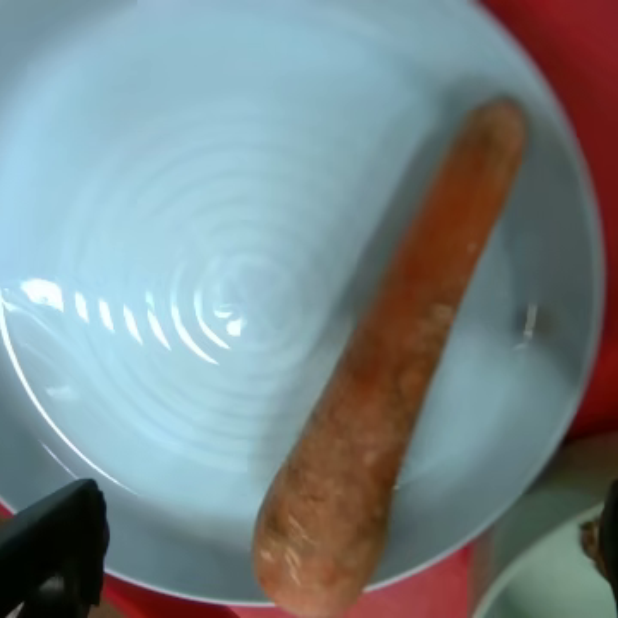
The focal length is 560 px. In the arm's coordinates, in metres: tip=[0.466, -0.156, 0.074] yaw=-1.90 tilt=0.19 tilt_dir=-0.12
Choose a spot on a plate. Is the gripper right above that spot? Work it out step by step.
Plate: at (163, 155)
Where the gripper would land: (363, 397)
Offset right in the picture ≈ -0.057 m
Offset up in the picture ≈ 0.058 m
Picture right, in the arm's axes = (cos(yaw), sin(yaw)) = (cos(-1.90), sin(-1.90)) = (-0.323, -0.946)
Picture up, in the arm's axes = (-sin(yaw), cos(yaw)) = (0.946, -0.323)
Move = offset right × picture right + offset up × picture up = -0.057 × (-0.323, -0.946) + 0.058 × (0.946, -0.323) = (0.073, 0.035) m
Target = tip + move = (0.466, -0.156) + (0.073, 0.035) = (0.539, -0.121) m
Length of the move = √(0.073² + 0.035²) = 0.081 m
Lined up (within 0.02 m)? 0.081 ≥ 0.02, so no
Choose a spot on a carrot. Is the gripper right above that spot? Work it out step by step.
Carrot: at (320, 531)
Where the gripper would land: (363, 397)
Offset right in the picture ≈ -0.010 m
Offset up in the picture ≈ -0.034 m
Picture right, in the arm's axes = (cos(yaw), sin(yaw)) = (cos(-1.90), sin(-1.90)) = (-0.323, -0.946)
Picture up, in the arm's axes = (-sin(yaw), cos(yaw)) = (0.946, -0.323)
Move = offset right × picture right + offset up × picture up = -0.010 × (-0.323, -0.946) + (-0.034) × (0.946, -0.323) = (-0.029, 0.020) m
Target = tip + move = (0.466, -0.156) + (-0.029, 0.020) = (0.437, -0.136) m
Length of the move = √((-0.029)² + 0.020²) = 0.035 m
Lined up (within 0.02 m)? 0.035 ≥ 0.02, so no
